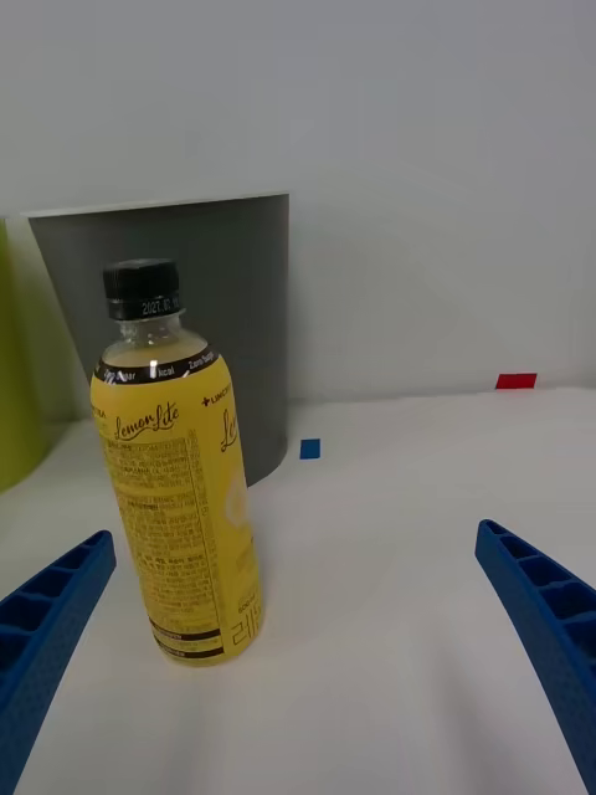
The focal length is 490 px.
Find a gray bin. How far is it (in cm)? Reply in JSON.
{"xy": [232, 271], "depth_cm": 33.6}
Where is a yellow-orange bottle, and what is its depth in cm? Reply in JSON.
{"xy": [164, 415], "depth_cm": 19.8}
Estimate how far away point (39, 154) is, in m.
0.452
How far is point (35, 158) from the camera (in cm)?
45.3
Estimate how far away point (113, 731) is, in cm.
23.1
